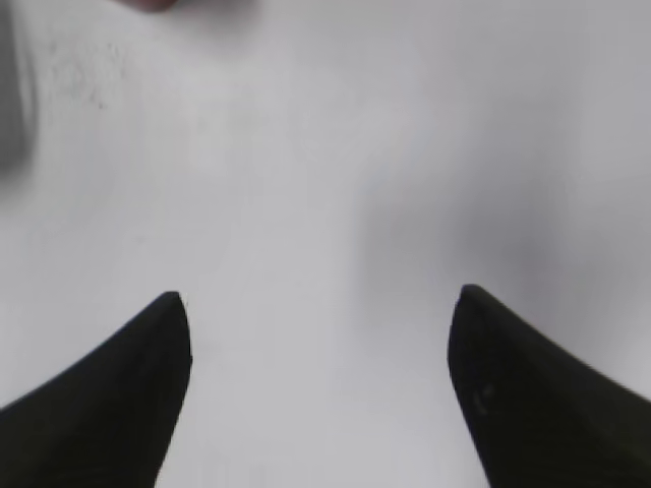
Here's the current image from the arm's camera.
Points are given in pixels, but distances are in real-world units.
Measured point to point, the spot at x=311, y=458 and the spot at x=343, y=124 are 0.22 meters apart.
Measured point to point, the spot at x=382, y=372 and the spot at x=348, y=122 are 0.16 meters apart.
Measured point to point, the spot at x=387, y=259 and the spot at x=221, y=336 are 0.12 meters apart.
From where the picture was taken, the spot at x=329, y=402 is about 0.33 meters away.
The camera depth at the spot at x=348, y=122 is 0.29 meters.
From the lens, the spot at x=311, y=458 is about 0.34 meters away.
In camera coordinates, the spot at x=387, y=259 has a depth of 0.31 meters.
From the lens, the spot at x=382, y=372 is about 0.33 meters away.
